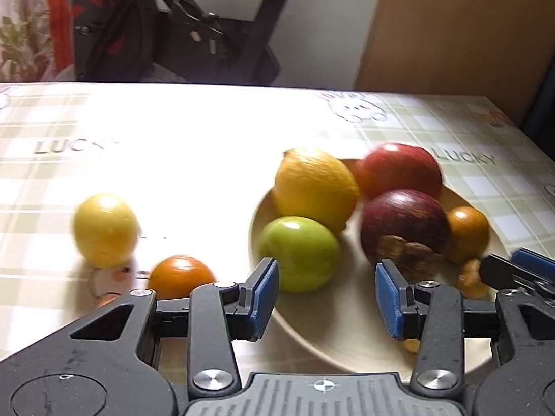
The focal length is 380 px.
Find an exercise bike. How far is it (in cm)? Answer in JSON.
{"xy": [136, 16], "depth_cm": 95.5}
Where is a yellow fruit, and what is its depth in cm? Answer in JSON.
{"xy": [314, 186], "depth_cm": 23.9}
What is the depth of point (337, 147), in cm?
37.9
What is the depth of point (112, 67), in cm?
105.9
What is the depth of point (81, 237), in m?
0.187
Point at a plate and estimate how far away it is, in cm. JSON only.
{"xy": [337, 322], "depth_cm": 21.8}
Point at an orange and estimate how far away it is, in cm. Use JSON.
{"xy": [178, 273], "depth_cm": 17.9}
